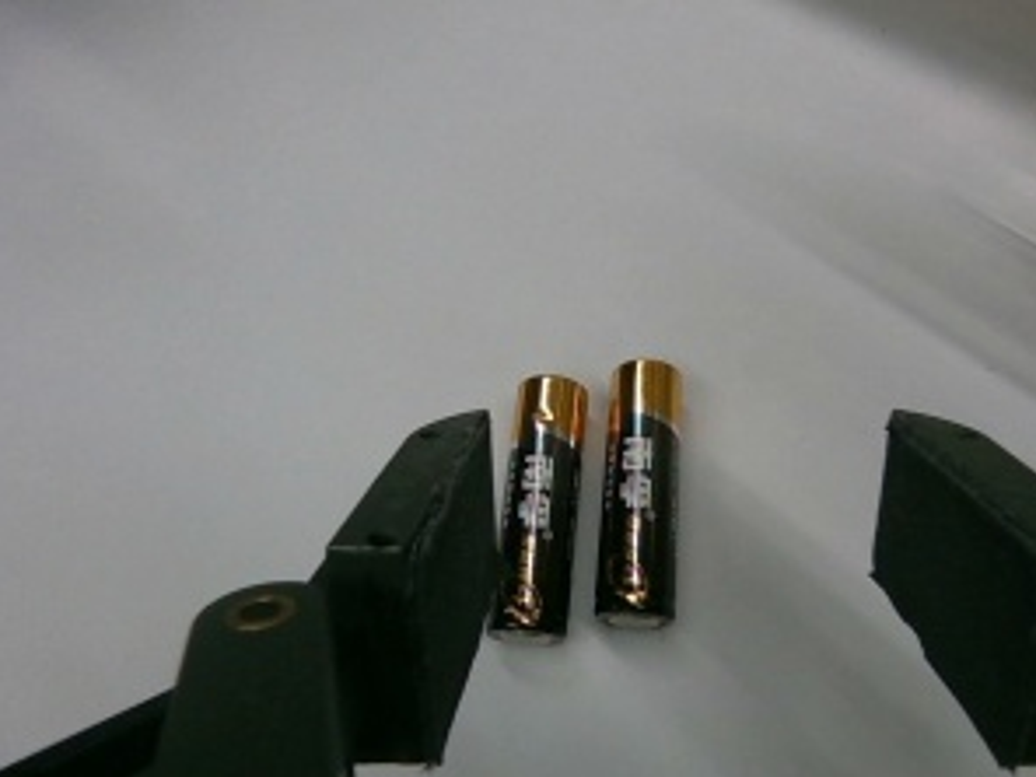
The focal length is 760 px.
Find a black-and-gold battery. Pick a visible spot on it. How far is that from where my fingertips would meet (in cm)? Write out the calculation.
Where the fingertips would meet: at (682, 463), depth ≈ 11.2 cm
Black-and-gold battery: at (537, 526), depth ≈ 13.7 cm
Ahead = object depth - fingertip depth = 13.7 - 11.2 = 2.5 cm
Right of the fingertips ≈ -2.4 cm
Down from the fingertips ≈ 1.3 cm
Distance = sqrt(ahead^2 + right^2 + down^2) = sqrt(2.5^2 + (-2.4)^2 + 1.3^2) = 3.7 cm
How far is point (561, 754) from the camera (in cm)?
12.9
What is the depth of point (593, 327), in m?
0.168
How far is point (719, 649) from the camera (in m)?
0.135
